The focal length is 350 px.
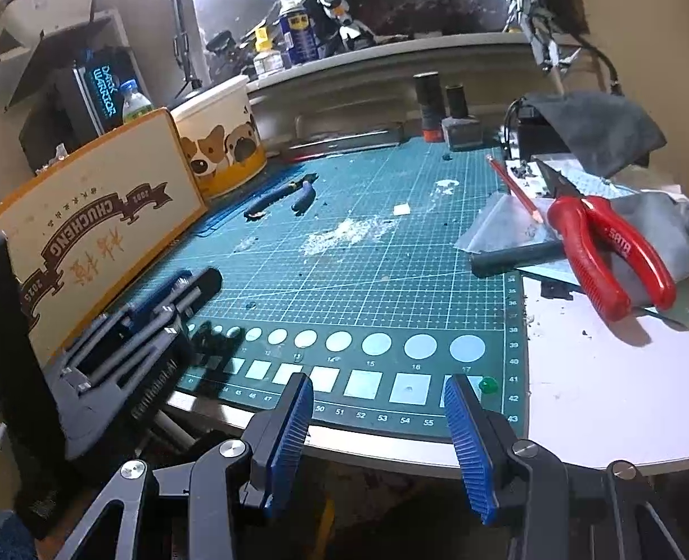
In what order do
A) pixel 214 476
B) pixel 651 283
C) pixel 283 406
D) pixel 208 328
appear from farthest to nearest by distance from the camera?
1. pixel 208 328
2. pixel 651 283
3. pixel 283 406
4. pixel 214 476

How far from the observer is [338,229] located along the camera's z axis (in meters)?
0.286

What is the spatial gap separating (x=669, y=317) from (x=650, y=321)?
13mm

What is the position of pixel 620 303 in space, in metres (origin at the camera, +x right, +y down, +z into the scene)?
(0.128, 0.009, 0.124)

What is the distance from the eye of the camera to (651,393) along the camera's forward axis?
10.1cm

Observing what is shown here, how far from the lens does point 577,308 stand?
0.505 feet

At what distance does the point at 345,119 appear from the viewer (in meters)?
0.548

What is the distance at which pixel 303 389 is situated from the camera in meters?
0.105

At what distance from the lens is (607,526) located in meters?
0.043

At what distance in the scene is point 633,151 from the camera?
219mm

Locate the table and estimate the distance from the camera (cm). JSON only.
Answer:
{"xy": [661, 400], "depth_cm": 9.6}

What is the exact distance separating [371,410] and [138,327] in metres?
0.149

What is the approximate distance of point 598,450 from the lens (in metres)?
0.095

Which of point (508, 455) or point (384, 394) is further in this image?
point (384, 394)

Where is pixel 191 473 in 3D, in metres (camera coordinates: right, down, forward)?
(-0.036, 0.044, 0.066)

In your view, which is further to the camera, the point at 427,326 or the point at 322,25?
the point at 322,25

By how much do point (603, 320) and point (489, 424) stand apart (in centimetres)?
11.3

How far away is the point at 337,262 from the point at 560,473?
204 millimetres
